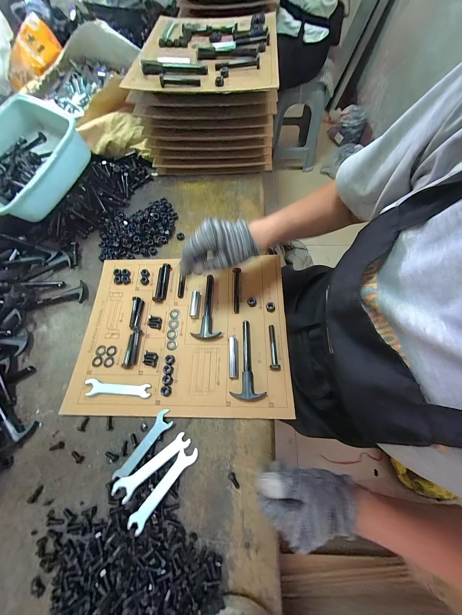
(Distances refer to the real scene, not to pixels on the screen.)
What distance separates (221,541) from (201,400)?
0.576 ft

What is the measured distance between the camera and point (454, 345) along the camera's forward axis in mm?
147

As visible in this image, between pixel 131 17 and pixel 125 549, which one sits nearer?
pixel 125 549

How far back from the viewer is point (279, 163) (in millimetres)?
1636

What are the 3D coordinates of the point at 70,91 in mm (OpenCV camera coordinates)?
(-455, -613, 569)

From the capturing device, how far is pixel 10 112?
0.476 meters

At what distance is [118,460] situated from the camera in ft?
1.000

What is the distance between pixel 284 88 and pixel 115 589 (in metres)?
1.992

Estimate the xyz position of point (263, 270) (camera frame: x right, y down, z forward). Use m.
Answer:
(0.067, -0.075, 0.407)

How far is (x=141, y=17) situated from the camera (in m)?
0.758

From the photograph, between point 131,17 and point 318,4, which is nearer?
point 131,17

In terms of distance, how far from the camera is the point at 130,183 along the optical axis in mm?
532

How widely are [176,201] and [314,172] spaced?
5.932 ft

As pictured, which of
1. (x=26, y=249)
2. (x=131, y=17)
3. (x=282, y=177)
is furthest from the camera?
(x=282, y=177)

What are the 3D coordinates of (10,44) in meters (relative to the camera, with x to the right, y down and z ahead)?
(-0.699, -0.835, 0.636)

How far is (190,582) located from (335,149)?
2478 millimetres

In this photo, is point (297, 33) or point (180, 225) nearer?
point (180, 225)

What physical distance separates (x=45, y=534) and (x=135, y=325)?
310 millimetres

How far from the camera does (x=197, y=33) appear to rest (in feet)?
1.603

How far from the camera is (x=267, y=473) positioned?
0.240 meters

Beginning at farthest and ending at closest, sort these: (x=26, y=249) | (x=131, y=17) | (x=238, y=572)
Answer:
(x=131, y=17) > (x=26, y=249) > (x=238, y=572)

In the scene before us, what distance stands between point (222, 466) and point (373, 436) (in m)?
0.212

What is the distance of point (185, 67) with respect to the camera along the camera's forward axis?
40.0 cm
